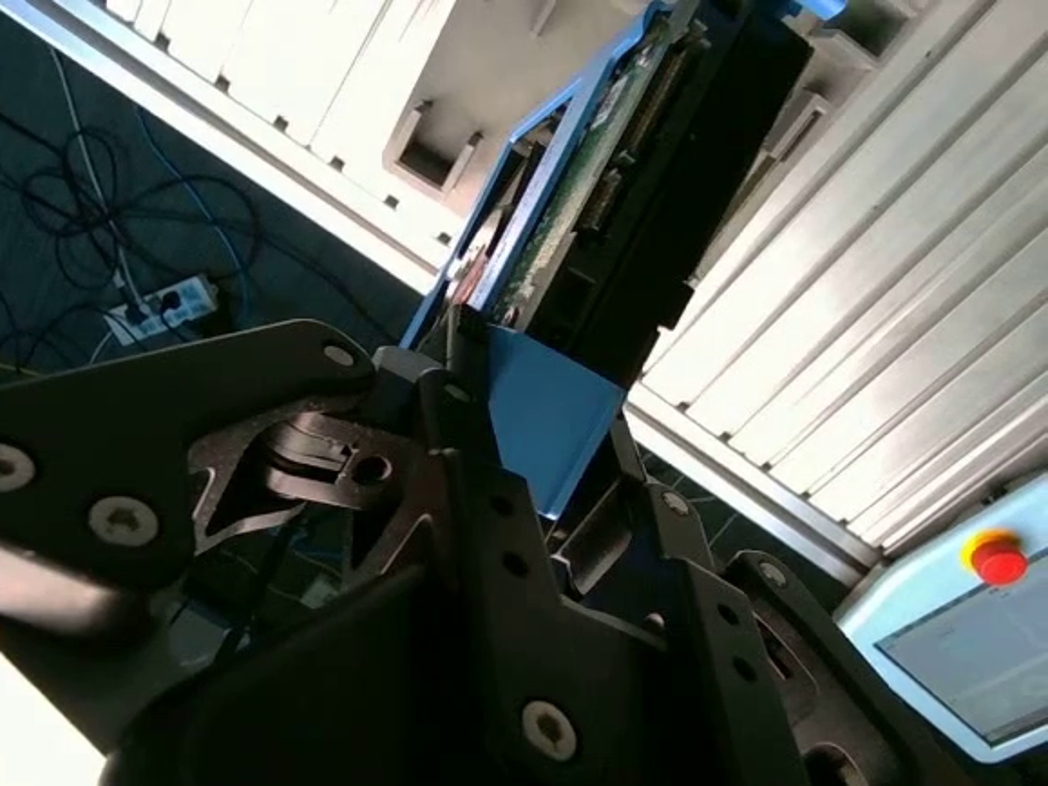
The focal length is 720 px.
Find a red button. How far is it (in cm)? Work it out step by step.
Position in the image: (998, 560)
Endpoints: (986, 541), (1011, 581)
Span in pixels = √((1011 − 986)² + (581 − 541)²) = 47 px
Actual span ≈ 2.9 cm
Distance = focal length × actual span / span in pixels = 720 × 2.9 / 47 = 44.4 cm
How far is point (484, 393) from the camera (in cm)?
12.8
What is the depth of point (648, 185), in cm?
13.6
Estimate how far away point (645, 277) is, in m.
0.14
